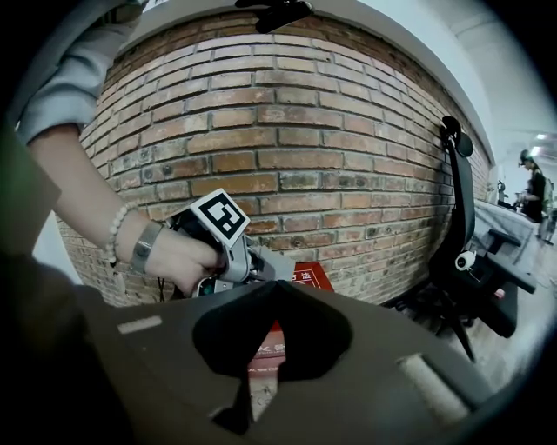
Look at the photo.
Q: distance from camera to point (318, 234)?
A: 402 mm.
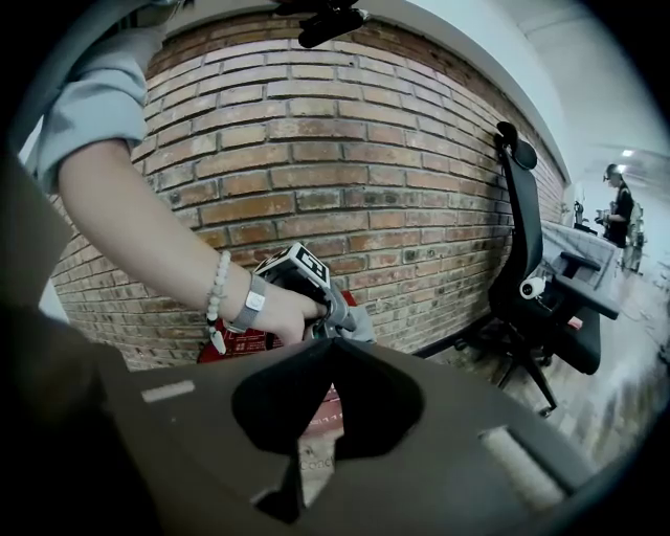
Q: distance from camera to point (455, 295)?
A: 636 mm.
